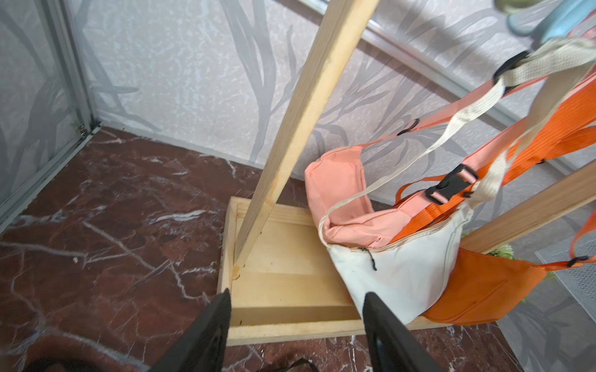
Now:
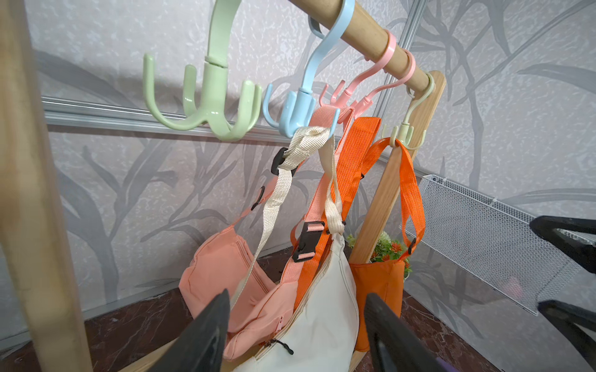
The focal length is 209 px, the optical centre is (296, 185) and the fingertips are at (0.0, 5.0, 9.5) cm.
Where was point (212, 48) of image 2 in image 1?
out of view
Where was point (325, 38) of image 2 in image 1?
out of view
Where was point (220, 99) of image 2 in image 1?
out of view
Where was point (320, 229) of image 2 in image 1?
[470, 181]
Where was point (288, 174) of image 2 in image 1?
[503, 88]
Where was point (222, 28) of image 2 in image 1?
out of view
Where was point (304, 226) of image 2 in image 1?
[457, 168]
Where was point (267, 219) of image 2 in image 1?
[451, 128]
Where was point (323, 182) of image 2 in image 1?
[514, 128]
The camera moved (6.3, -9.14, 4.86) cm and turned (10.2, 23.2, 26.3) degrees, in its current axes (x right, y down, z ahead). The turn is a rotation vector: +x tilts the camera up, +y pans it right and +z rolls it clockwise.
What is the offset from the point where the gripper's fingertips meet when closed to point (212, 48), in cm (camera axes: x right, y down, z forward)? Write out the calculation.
Match in image 1: out of view, so can't triangulate
Depth ≈ 13.5 cm
Right of the camera ≈ -5.4 cm
Down from the camera ≈ -8.3 cm
Offset = (right, down, depth) - fingertips = (-5.4, -8.3, 13.5) - (0.0, 5.0, 9.5) = (-5.4, -13.3, 4.0) cm
Between the fingers? no
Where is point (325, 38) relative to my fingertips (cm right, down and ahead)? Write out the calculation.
Match in image 1: out of view, so can't triangulate
Depth ≈ 18.2 cm
Right of the camera ≈ 2.5 cm
Down from the camera ≈ -12.0 cm
Offset = (right, down, depth) - fingertips = (2.5, -12.0, 18.2) - (0.0, 5.0, 9.5) = (2.5, -17.0, 8.7) cm
Between the fingers? no
